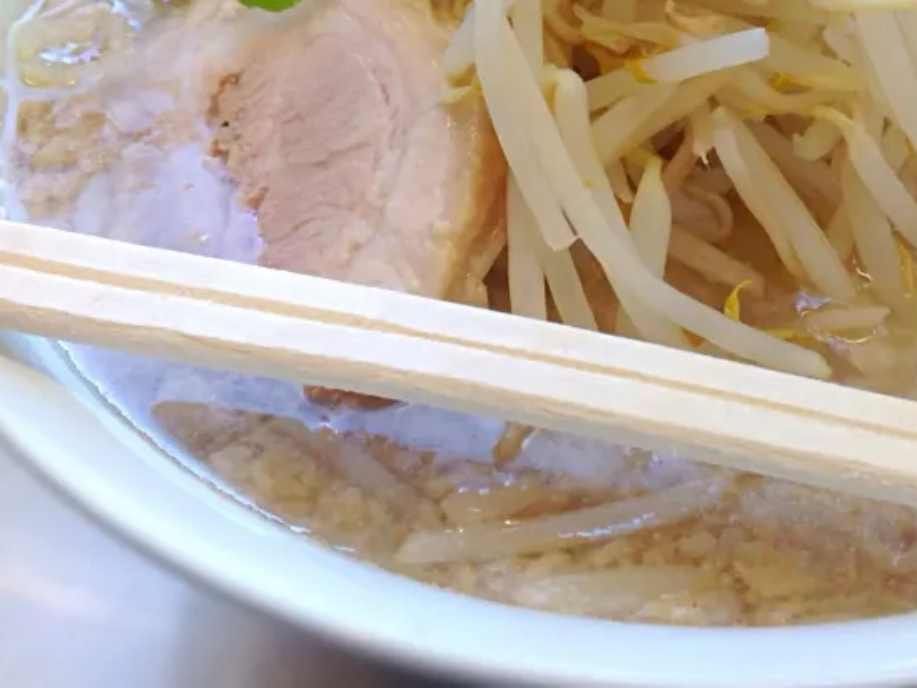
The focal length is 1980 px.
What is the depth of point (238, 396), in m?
0.252
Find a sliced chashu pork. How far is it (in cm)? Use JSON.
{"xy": [298, 139], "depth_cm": 27.4}
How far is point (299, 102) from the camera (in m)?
0.276
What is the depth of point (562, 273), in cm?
26.2
